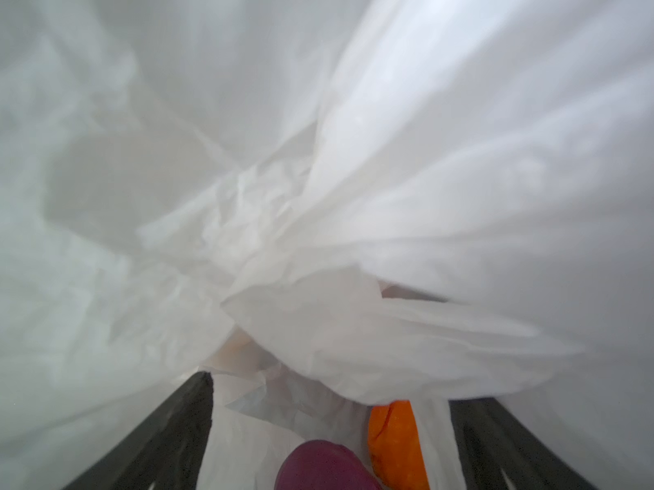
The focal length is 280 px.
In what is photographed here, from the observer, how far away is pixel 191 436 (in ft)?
0.28

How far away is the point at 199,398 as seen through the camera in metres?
0.09

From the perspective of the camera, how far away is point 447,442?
136 mm

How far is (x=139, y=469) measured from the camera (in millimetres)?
63

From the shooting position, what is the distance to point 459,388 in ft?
0.29

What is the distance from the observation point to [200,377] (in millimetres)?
92

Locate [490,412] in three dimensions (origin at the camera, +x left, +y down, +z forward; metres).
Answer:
(-0.043, 0.041, 0.073)

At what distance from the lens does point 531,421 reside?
14.3 cm

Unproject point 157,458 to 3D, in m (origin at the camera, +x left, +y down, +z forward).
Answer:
(0.042, 0.050, 0.070)

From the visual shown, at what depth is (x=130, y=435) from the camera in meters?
0.07

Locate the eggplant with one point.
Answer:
(322, 466)
